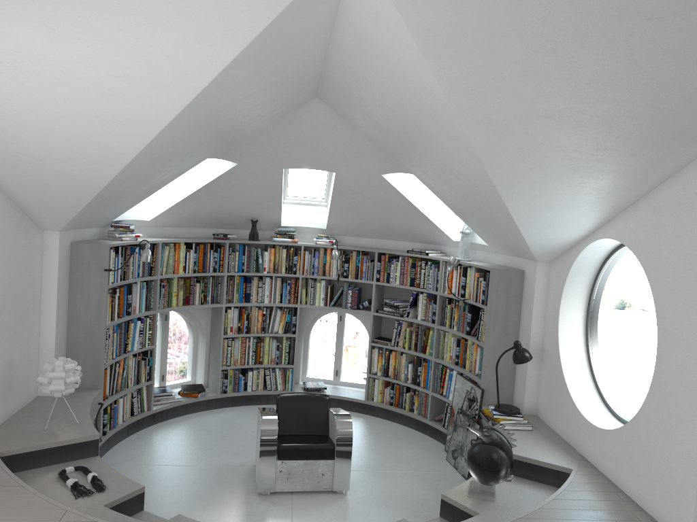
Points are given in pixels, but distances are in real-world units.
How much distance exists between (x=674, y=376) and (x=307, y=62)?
307 cm

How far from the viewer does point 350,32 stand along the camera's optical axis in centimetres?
324

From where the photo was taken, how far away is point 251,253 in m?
7.37

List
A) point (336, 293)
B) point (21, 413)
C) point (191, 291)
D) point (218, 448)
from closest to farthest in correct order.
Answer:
point (21, 413)
point (218, 448)
point (191, 291)
point (336, 293)

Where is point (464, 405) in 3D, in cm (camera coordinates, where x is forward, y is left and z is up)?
(623, -120, -168)

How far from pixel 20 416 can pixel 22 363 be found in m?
0.42

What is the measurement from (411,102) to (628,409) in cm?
1816

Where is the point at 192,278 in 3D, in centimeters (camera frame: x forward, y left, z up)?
(700, 181, -41)

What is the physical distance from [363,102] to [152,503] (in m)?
3.68

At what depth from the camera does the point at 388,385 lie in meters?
7.51

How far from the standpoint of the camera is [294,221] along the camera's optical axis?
7.68m

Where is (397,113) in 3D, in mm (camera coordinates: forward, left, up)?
(4158, -340, 891)

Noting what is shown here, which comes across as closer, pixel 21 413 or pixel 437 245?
pixel 21 413

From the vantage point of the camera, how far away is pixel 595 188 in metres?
4.16

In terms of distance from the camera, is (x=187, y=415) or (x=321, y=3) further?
(x=187, y=415)

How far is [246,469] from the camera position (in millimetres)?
5743

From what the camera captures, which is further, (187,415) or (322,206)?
(322,206)

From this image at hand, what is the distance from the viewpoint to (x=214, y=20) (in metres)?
2.66

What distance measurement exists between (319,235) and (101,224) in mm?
2622

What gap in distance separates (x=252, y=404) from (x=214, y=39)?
18.4 ft

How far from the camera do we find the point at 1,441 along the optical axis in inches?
172

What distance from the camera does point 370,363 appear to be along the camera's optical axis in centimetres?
747

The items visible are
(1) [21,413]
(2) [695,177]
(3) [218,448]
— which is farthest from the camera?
(3) [218,448]
